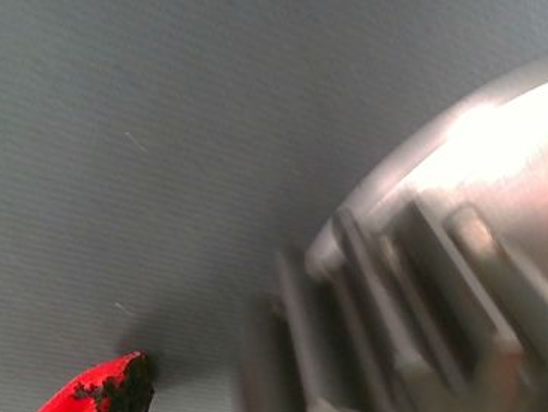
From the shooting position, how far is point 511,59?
81 millimetres

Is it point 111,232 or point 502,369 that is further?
point 111,232

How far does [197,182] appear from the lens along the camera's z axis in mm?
84

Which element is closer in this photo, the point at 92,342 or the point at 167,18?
the point at 167,18

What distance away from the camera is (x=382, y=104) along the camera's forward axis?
0.267ft

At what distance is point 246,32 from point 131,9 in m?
0.01

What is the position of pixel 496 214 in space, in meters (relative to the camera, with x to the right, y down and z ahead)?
(0.034, 0.001, 0.085)

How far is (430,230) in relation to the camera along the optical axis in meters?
0.07

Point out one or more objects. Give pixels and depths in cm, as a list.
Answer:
- larger gear [434,391]: 5.7 cm

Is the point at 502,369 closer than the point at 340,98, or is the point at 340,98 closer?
the point at 502,369

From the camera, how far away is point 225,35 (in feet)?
0.24

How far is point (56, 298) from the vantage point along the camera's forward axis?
90 millimetres

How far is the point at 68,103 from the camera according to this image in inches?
3.00

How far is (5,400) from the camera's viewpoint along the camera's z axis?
9.8 cm

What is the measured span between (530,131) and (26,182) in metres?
0.07

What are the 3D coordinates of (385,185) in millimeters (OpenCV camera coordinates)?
(16, -3, 82)
